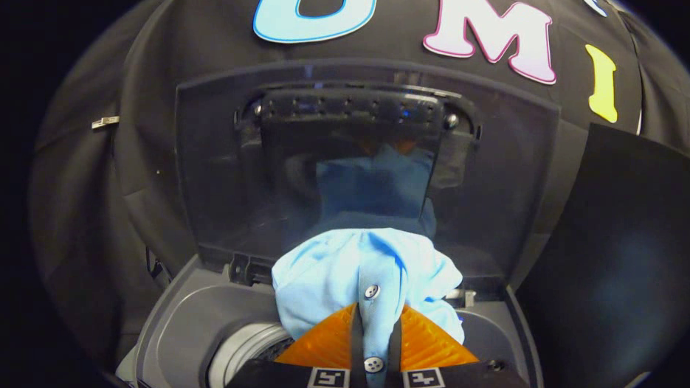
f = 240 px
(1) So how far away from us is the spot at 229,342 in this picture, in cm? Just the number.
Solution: 22.9
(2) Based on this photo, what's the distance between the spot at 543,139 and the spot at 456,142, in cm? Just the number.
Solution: 8.8
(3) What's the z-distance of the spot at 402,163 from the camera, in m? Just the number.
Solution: 0.182
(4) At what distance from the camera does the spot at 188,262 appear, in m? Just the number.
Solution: 0.244
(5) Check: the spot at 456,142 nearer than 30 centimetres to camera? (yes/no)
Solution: Yes.
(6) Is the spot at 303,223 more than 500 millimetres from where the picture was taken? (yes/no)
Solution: No.
